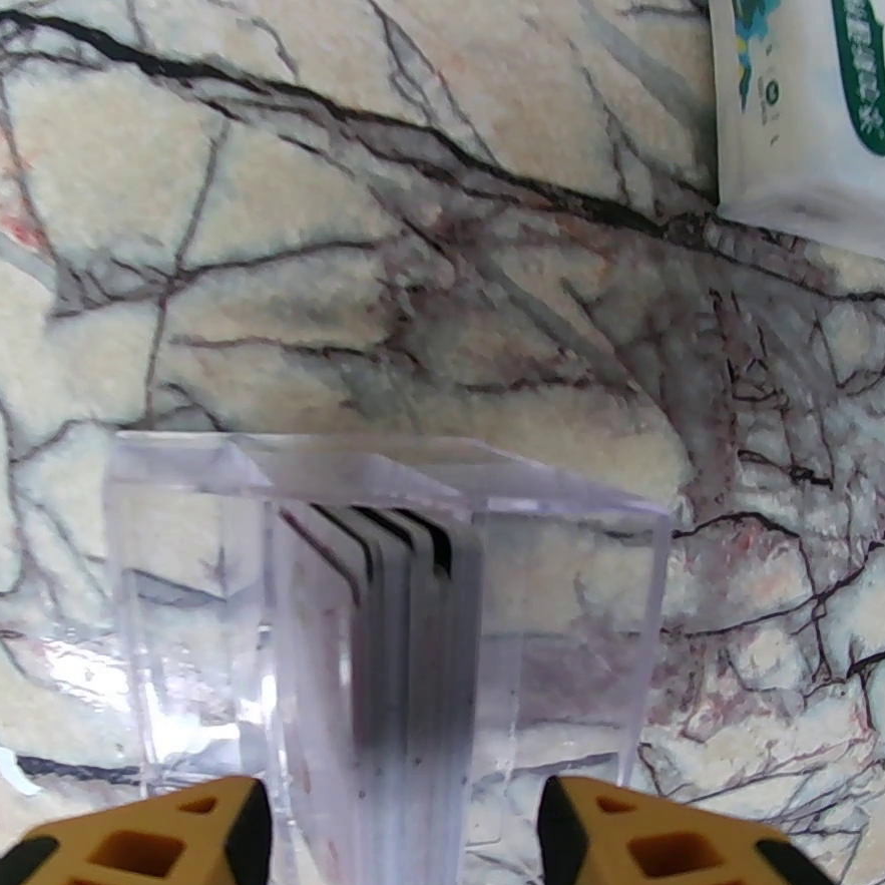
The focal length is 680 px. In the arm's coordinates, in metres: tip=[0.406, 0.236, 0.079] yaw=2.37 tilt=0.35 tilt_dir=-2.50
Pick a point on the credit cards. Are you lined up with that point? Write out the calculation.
Credit cards: at (396, 623)
Going straight down, the gripper lands at: (425, 727)
Offset right in the image ≈ -0.004 m
Offset up in the image ≈ 0.018 m
Image right, in the arm's axes = (cos(yaw), sin(yaw)) = (cos(2.37), sin(2.37)) = (-0.717, 0.697)
Image up, in the arm's axes = (-sin(yaw), cos(yaw)) = (-0.697, -0.717)
Move = offset right · image right + offset up · image up = -0.004 · (-0.717, 0.697) + 0.018 · (-0.697, -0.717) = (-0.010, -0.016) m
Target = tip + move = (0.406, 0.236) + (-0.010, -0.016) = (0.396, 0.220) m
Length of the move = √((-0.010)² + (-0.016)²) = 0.019 m
Lined up (within 0.02 m)? 0.019 < 0.02, so yes
